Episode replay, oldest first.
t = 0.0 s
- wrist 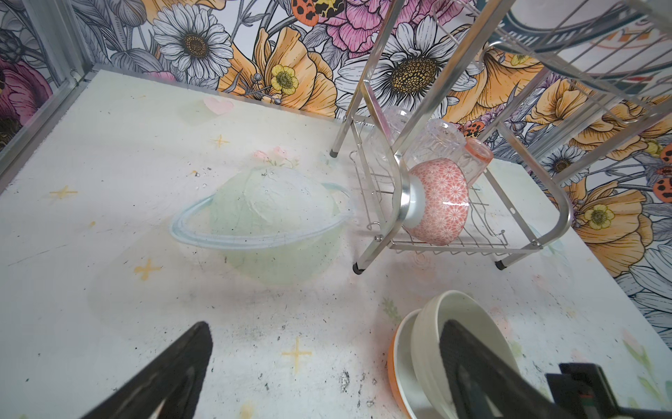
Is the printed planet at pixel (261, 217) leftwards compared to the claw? yep
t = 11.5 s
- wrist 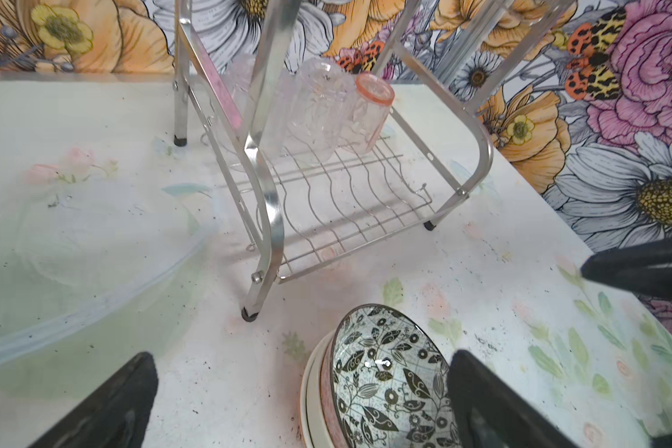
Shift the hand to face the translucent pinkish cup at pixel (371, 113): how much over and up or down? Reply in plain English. Needs 9.1 cm to the right and 0.8 cm up to point at the translucent pinkish cup at pixel (371, 113).
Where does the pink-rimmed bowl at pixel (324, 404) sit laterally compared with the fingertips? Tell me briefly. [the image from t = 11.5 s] 1.5 cm to the right or so.
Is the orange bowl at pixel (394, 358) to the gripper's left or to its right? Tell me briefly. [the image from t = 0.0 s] Easy: right.
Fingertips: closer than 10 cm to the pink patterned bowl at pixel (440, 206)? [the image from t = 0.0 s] nope
